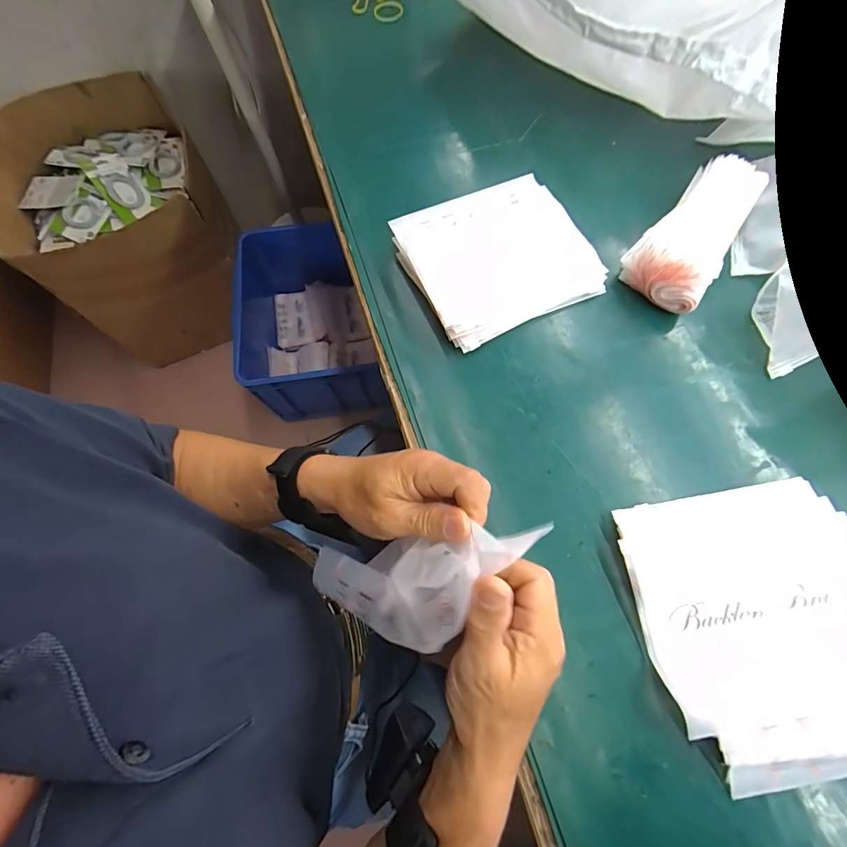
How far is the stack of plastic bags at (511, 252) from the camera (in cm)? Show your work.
Opposite edges: (420, 290), (574, 223)
True size ≈ 19.0 cm
Size in the image = √((574 − 420)² + (290 − 223)²) = 168 px
Focal length ≈ 400 px
Distance from the camera = focal length × true size ÷ size in the image = 400 × 19.0 ÷ 168 = 45.2 cm
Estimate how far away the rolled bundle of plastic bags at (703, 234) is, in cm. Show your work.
Opposite edges: (746, 159), (646, 299)
True size ≈ 19.1 cm
Size in the image = √((746 − 646)² + (299 − 159)²) = 172 px
Distance from the camera = focal length × true size ÷ size in the image = 400 × 19.1 ÷ 172 = 44.4 cm
